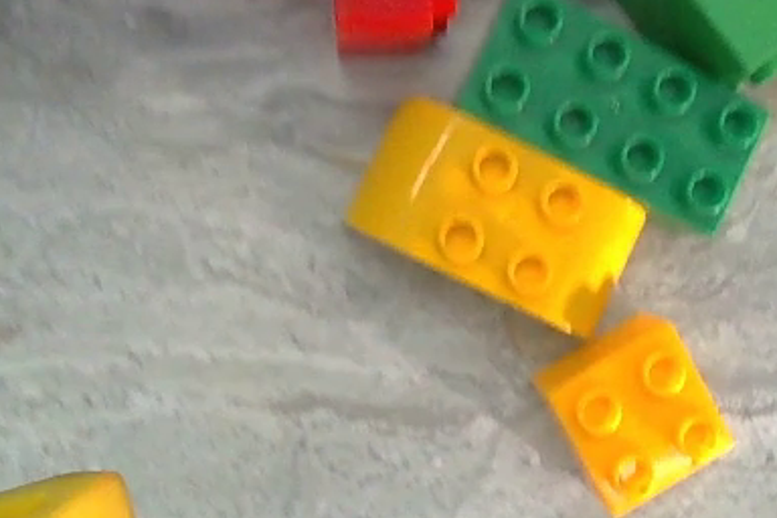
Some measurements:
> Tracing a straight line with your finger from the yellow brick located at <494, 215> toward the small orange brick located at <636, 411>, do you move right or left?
right
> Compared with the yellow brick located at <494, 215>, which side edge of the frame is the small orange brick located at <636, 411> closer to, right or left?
right
